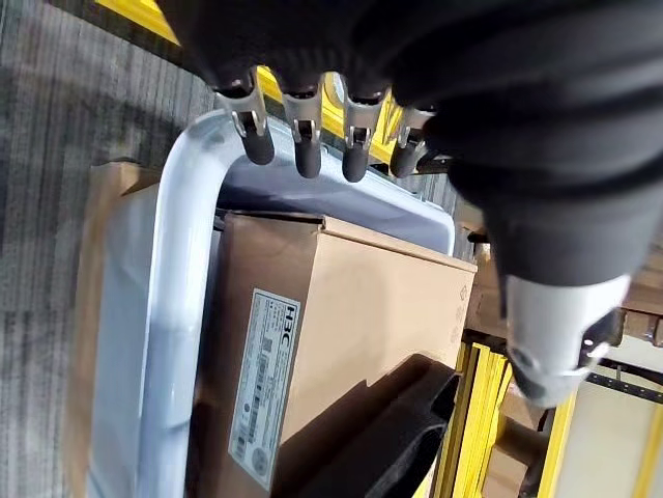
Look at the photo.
How far away does pixel [306, 153] sit from the point where this was shot?
A: 23.1 centimeters
B: 14.6 centimeters
C: 9.3 centimeters
Answer: B
What distance is pixel [409, 322] from the camera at?
A: 53.6 centimeters
B: 93.6 centimeters
C: 30.6 centimeters
Answer: C
Need depth of pixel [219, 370] from the camera.
A: 22.9 centimeters
B: 14.1 centimeters
Answer: A
Report the point-to-point distance between pixel [219, 370] and pixel [306, 153].
A: 16.9 centimeters
B: 10.9 centimeters
Answer: A
Hey, which is nearer the camera, pixel [330, 458] or pixel [166, 394]?
A: pixel [330, 458]
B: pixel [166, 394]
Answer: B
